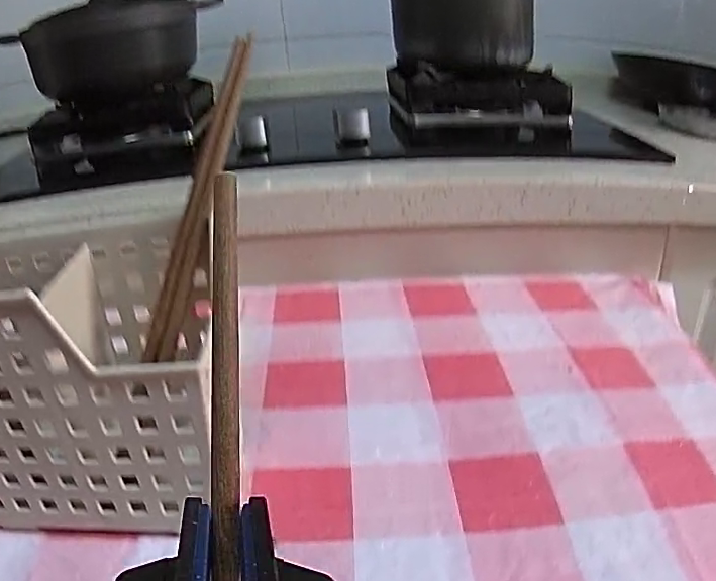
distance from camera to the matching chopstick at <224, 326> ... 15.4 cm
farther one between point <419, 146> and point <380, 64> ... point <380, 64>
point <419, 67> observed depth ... 73.0 cm
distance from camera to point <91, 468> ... 26.9 cm
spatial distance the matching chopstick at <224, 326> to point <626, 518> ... 25.9 cm
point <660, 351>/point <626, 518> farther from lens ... point <660, 351>
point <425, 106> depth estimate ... 72.0 cm
